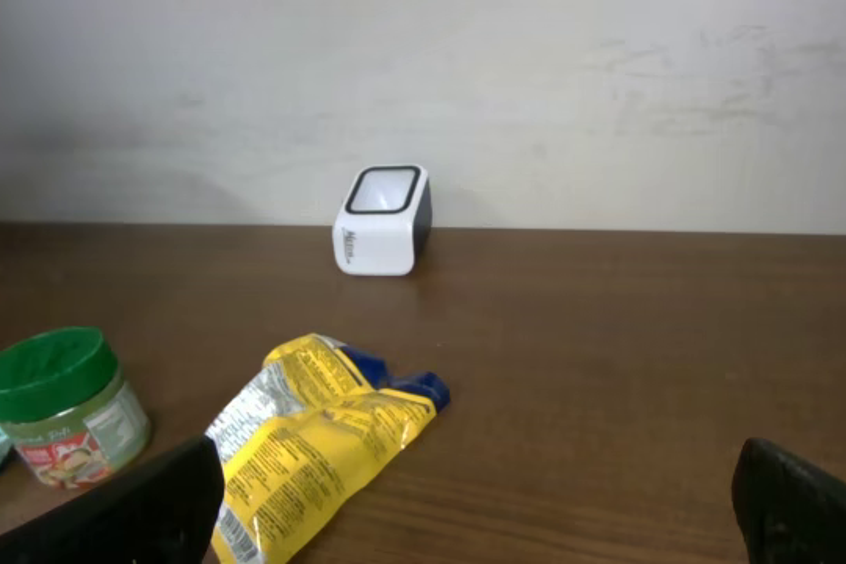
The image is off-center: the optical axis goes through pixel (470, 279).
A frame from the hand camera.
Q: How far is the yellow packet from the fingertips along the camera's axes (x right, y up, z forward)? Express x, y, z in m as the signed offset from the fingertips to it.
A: (-0.095, -0.055, 0.226)
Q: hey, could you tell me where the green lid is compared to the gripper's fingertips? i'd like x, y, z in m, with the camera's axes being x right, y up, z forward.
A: (-0.251, -0.020, 0.208)
